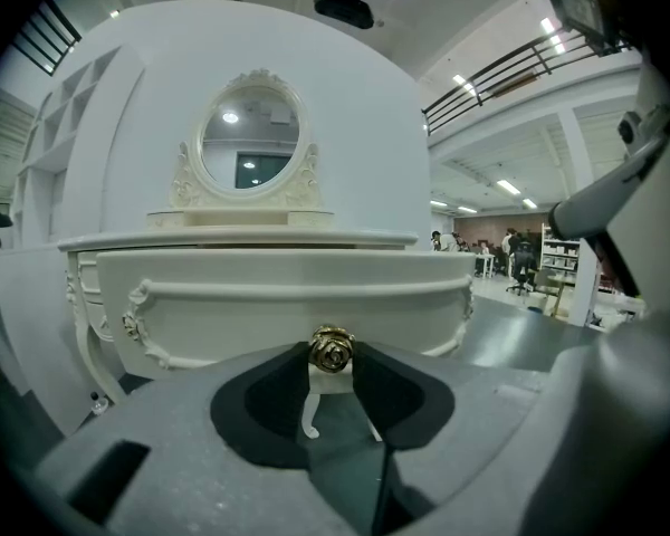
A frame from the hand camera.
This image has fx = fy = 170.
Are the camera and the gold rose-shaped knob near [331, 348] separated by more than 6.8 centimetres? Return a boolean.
true
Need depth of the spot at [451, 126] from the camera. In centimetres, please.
It's about 204.8 centimetres away.
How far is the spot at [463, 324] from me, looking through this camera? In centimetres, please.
Maybe 14.8 centimetres.
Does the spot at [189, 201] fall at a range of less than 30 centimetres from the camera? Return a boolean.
false
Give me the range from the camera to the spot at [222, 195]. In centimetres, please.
About 57.5 centimetres.
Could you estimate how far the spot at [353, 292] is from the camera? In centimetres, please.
Estimated at 13.1 centimetres.
